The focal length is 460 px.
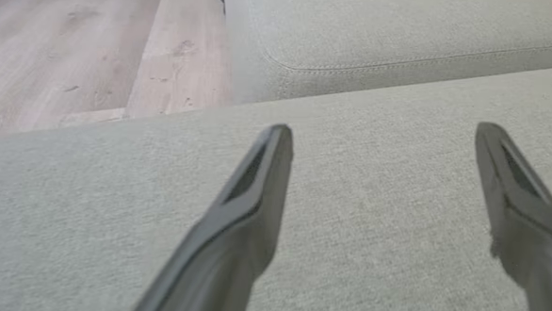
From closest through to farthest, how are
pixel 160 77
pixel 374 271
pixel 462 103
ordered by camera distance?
1. pixel 374 271
2. pixel 462 103
3. pixel 160 77

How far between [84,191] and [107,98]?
101.0cm

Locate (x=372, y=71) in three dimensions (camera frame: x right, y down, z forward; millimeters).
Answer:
(113, -100, 531)

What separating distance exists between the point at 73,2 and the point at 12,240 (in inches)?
77.86

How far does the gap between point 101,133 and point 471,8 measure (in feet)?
1.643

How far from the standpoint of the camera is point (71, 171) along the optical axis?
324 millimetres

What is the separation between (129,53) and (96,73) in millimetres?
157

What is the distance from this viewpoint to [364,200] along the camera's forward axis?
0.837 feet

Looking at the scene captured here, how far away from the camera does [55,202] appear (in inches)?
11.61

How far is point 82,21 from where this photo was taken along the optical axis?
1.786 metres

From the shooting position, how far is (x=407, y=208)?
0.243m

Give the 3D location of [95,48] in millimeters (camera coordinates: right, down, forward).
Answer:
(-550, -338, 1551)

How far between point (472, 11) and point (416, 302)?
52.4 centimetres

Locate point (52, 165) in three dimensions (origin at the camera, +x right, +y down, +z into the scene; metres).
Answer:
(-0.142, 0.005, 0.337)

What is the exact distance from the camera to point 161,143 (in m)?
0.342

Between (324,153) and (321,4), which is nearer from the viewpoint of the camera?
(324,153)

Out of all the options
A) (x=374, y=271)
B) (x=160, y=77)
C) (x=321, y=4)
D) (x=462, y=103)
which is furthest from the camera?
(x=160, y=77)

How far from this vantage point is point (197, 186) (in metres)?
0.288

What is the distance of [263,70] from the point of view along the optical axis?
1.913ft

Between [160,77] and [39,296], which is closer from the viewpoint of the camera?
[39,296]

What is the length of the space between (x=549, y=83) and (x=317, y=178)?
9.69 inches

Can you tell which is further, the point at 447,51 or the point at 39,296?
the point at 447,51

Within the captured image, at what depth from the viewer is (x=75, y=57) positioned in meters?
1.488
